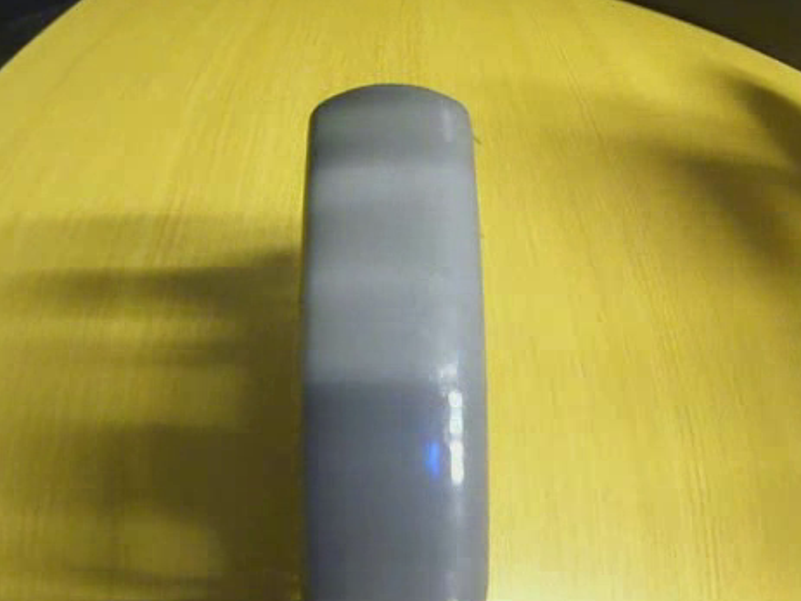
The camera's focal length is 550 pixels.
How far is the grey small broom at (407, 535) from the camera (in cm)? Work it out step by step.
Real span ≈ 3.0 cm
Edge pixels: (306, 537), (486, 535)
Span in the image = sqrt((486 - 306)^2 + (537 - 535)^2) = 180 px
Distance = focal length * real span / span in the image = 550 * 3.0 / 180 = 9.2 cm
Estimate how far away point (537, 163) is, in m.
0.238
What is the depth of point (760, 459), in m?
0.182
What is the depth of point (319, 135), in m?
0.101
